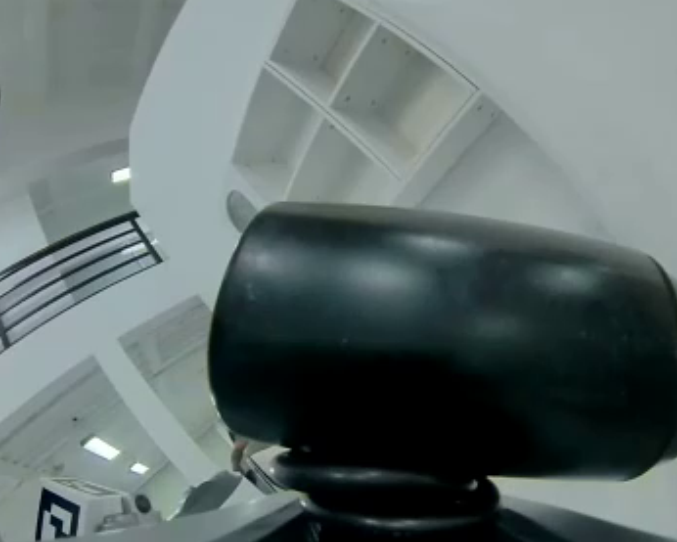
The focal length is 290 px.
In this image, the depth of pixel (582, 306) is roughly 0.2 ft.
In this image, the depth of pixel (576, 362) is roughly 0.2 ft.
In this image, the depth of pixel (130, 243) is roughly 9.4 ft.
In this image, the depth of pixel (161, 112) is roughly 6.4 ft.
